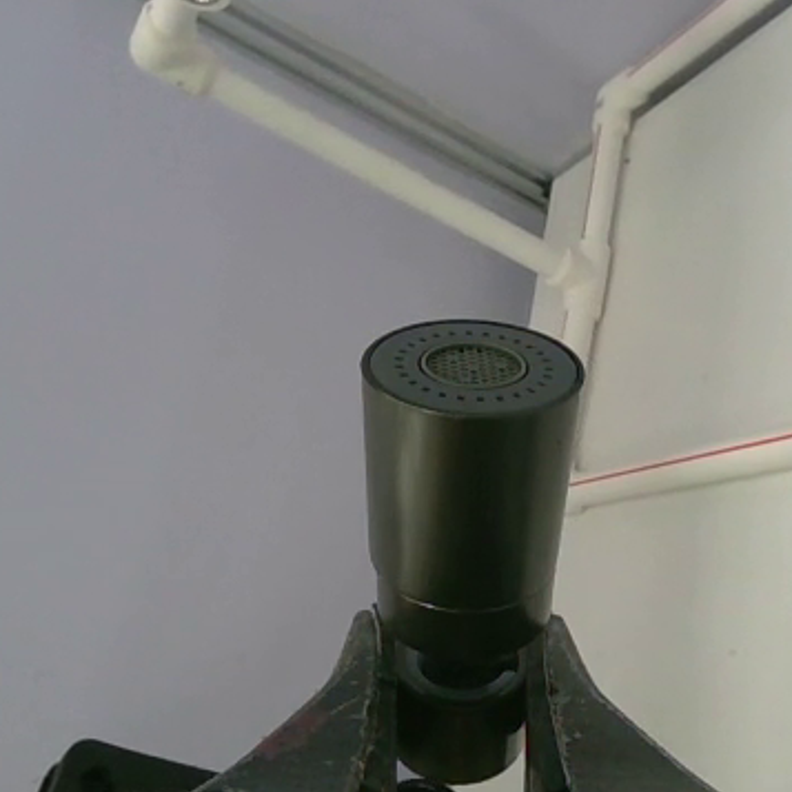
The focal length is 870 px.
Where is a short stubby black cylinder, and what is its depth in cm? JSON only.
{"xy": [471, 402], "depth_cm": 10.2}
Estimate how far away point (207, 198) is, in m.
0.754
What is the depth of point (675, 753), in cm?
53.4
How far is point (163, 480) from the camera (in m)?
0.708
